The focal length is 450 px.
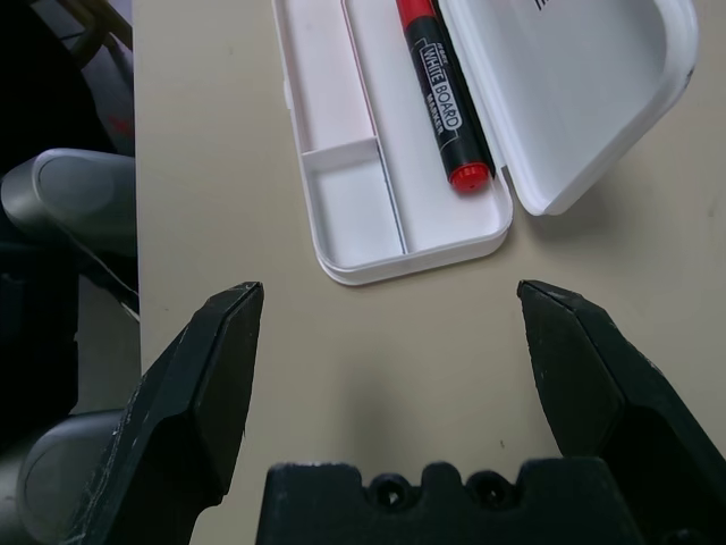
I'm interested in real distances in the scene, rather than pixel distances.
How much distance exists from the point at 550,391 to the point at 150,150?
22.6cm

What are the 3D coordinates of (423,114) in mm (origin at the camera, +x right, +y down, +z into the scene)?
(33, -76, 216)

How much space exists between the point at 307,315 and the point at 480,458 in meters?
0.09

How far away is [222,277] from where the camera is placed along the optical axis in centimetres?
20.6

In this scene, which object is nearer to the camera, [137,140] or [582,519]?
[582,519]

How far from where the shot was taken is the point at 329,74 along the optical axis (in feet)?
0.77

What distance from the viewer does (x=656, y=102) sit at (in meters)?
0.11

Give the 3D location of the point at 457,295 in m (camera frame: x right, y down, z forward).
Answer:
(0.043, 0.010, 0.189)

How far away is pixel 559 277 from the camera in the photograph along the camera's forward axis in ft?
0.61

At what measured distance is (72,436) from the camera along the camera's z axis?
1.038 ft

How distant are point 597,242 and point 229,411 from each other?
0.17 meters

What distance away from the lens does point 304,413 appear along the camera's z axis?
18.0cm

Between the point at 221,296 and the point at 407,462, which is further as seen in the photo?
the point at 407,462

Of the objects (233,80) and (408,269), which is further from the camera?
(233,80)

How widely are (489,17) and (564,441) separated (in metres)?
0.18

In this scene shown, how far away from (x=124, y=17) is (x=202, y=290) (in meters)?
1.16

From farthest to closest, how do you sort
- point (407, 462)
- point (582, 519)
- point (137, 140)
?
point (137, 140) → point (407, 462) → point (582, 519)

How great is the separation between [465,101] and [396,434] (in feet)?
0.48

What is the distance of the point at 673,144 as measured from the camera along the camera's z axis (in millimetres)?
198

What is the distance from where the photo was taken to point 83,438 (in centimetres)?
32.0

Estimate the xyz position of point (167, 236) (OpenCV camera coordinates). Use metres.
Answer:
(-0.092, -0.017, 0.218)

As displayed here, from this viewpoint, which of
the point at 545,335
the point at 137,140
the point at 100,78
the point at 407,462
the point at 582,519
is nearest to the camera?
the point at 582,519

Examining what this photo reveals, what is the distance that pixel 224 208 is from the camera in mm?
219
